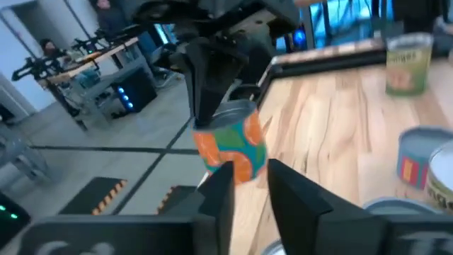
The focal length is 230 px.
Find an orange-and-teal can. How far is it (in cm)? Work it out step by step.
Position in the image: (231, 144)
Opposite edges: (198, 150), (262, 136)
Apparent size = sqrt((262 - 198)**2 + (150 - 136)**2) = 66 px
Real size ~ 5.6 cm
Distance = focal length * real size / apparent size = 230 * 5.6 / 66 = 19.5 cm
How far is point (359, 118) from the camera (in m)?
0.448
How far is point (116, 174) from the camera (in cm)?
222.0
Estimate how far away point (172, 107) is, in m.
3.122
